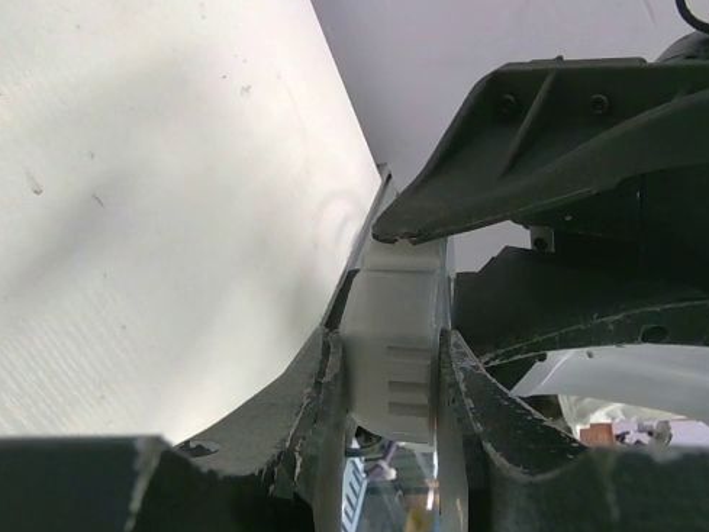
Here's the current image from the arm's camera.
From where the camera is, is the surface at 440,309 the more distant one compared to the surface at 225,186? No
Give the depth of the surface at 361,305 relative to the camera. The distance from the camera to the surface at 361,305 is 0.13 m.
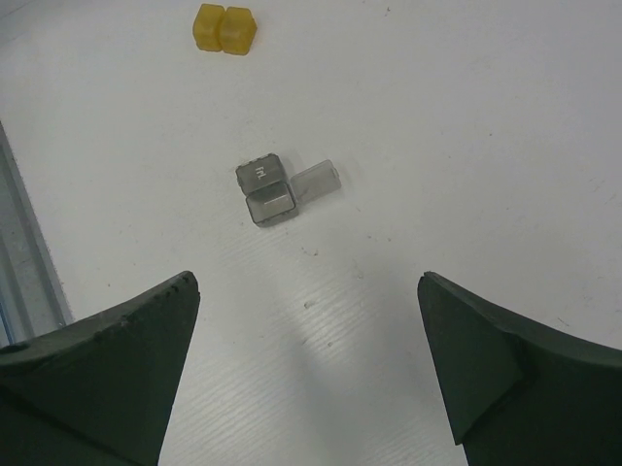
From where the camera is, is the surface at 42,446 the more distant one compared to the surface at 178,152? No
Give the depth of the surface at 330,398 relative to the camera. The distance from the camera to the surface at 330,398 is 0.29 m.
